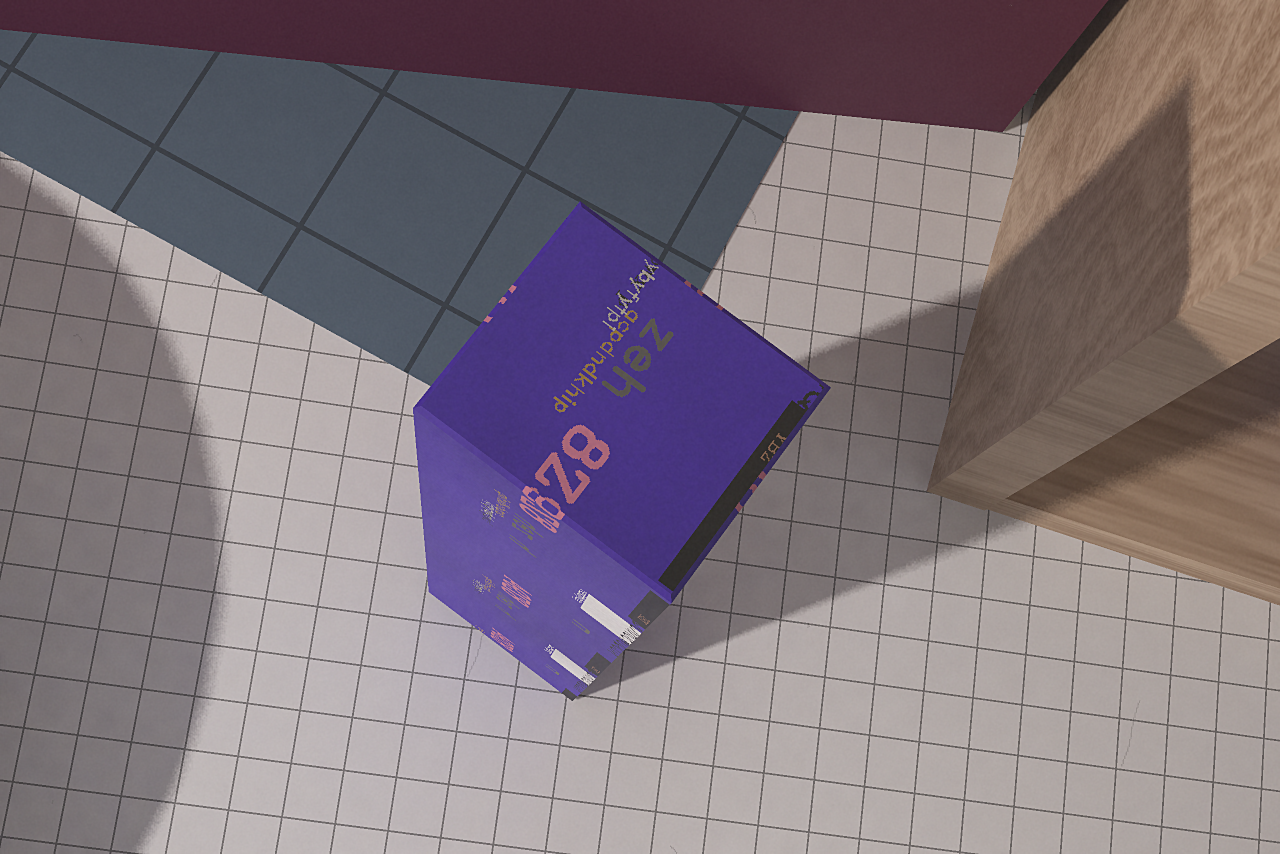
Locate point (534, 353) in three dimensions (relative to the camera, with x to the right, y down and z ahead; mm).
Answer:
(-14, -10, 241)

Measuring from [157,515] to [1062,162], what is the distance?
22.8 cm

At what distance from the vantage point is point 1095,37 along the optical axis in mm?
423

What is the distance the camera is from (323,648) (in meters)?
0.423

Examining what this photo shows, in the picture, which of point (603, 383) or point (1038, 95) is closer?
point (603, 383)

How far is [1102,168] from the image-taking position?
375 millimetres

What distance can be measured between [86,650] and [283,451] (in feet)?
0.212

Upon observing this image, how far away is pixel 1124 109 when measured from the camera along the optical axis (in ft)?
1.223

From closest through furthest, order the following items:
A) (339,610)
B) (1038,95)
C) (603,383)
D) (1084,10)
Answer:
(603,383) → (1084,10) → (339,610) → (1038,95)

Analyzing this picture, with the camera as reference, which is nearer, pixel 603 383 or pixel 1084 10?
pixel 603 383

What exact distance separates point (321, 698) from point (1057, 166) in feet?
0.697

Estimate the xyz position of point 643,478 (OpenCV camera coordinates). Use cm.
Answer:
(0.0, 0.7, 23.9)

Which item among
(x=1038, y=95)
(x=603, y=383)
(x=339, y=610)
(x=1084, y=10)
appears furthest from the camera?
(x=1038, y=95)

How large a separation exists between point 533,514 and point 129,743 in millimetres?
205

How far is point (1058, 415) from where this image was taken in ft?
1.178

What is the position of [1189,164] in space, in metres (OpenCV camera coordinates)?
(0.096, -0.046, 0.314)

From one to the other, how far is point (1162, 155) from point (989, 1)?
81 millimetres

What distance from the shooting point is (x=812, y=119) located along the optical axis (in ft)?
1.525

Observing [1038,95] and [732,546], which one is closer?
[732,546]

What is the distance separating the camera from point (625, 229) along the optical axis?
45.3 centimetres

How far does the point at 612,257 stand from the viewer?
0.803ft

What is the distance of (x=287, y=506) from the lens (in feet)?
1.408
